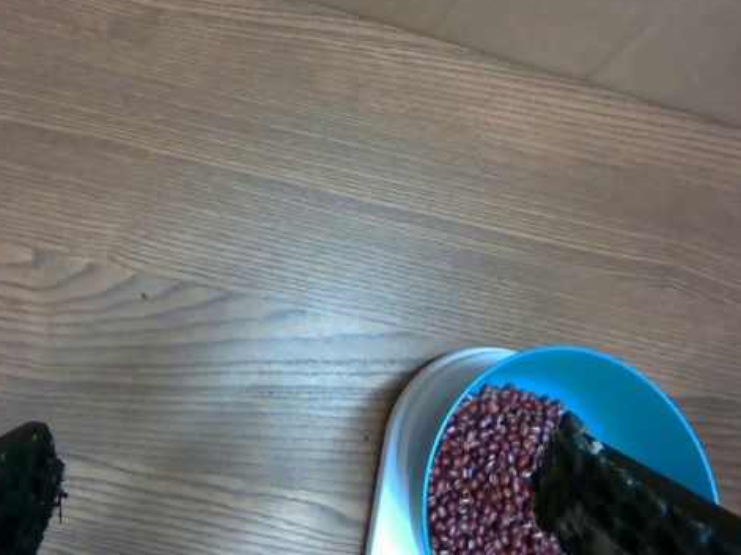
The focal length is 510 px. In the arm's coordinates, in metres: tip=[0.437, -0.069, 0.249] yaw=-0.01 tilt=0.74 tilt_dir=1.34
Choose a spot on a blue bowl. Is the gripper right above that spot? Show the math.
Blue bowl: at (631, 415)
Spot straight below the gripper: (232, 420)
Gap right in the image: about 0.229 m
Gap up in the image: about 0.004 m
Image right, in the arm's axes = (cos(yaw), sin(yaw)) = (cos(-0.01), sin(-0.01)) = (1.000, -0.010)
Image up, in the arm's axes = (-sin(yaw), cos(yaw)) = (0.010, 1.000)
Move = gap right * image right + gap up * image up = 0.229 * (1.000, -0.010) + 0.004 * (0.010, 1.000) = (0.229, 0.002) m
Target = tip + move = (0.437, -0.069) + (0.229, 0.002) = (0.666, -0.067) m
Length of the move = sqrt(0.229^2 + 0.002^2) = 0.229 m
Lined up (within 0.02 m)? 0.229 >= 0.02, so no
